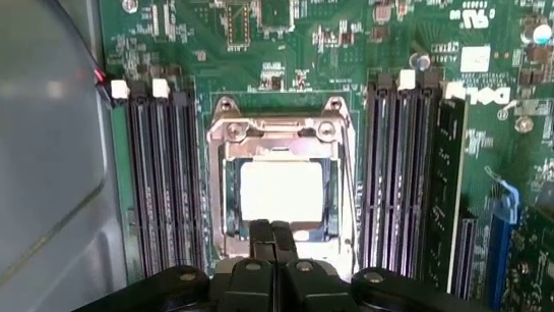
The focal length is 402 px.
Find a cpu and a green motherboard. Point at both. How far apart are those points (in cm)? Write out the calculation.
Cpu: at (283, 190), depth ≈ 20.7 cm
Green motherboard: at (250, 22), depth ≈ 19.8 cm
Offset in the image plane ≈ 8.6 cm
Depth offset = 20.7 - 19.8 = 0.9 cm
Total distance = sqrt(offset in the image plane^2 + depth offset^2) = sqrt(8.6^2 + 0.9^2) = 8.6 cm
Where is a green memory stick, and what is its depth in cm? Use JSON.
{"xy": [445, 173], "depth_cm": 18.5}
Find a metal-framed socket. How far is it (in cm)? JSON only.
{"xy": [227, 135], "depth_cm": 20.5}
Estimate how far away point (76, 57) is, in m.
0.18
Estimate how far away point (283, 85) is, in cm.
20.4
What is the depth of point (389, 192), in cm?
20.8
